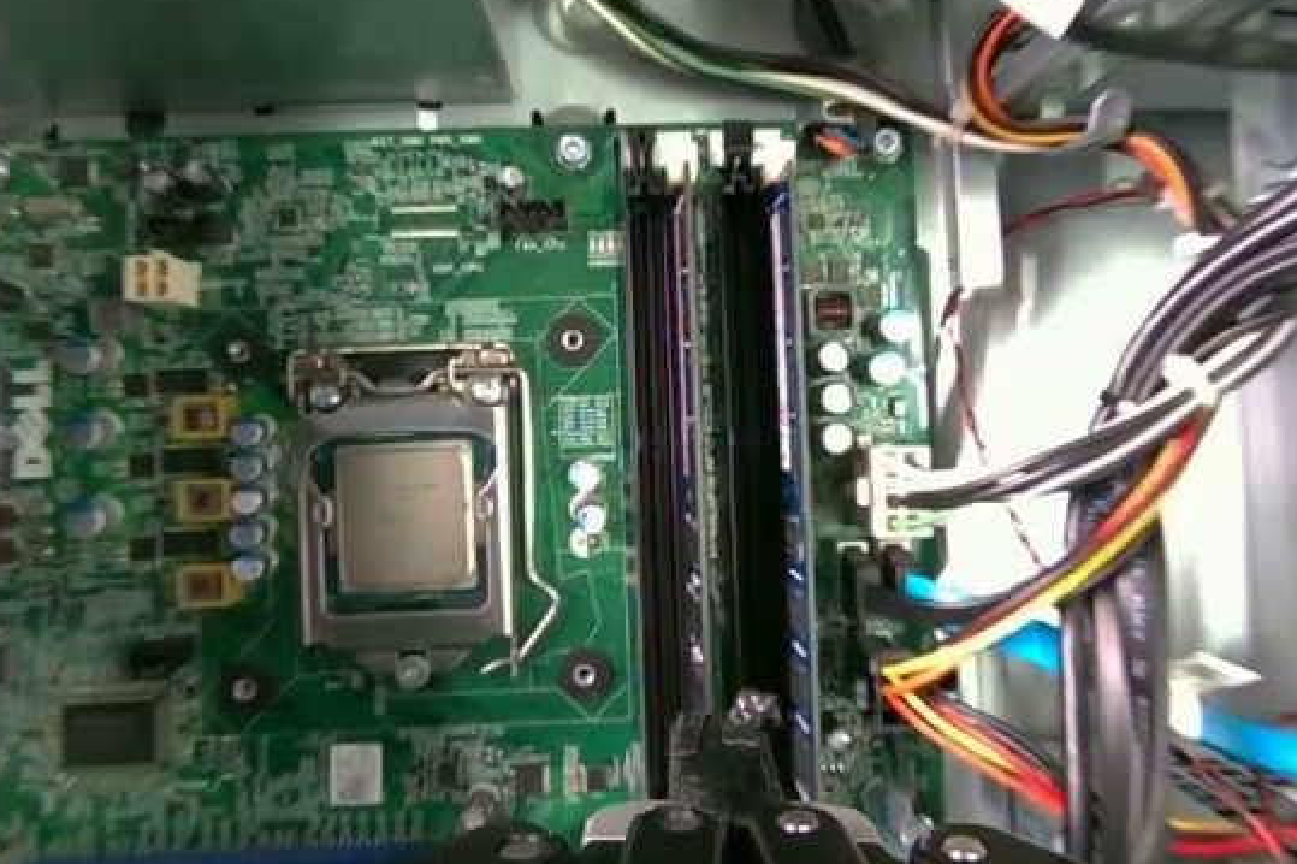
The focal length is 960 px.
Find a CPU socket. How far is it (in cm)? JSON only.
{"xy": [407, 516], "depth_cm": 20.8}
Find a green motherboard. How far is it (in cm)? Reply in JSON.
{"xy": [61, 756], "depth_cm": 20.7}
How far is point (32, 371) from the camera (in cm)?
21.2
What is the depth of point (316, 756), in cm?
21.0
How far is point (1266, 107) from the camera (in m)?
0.181
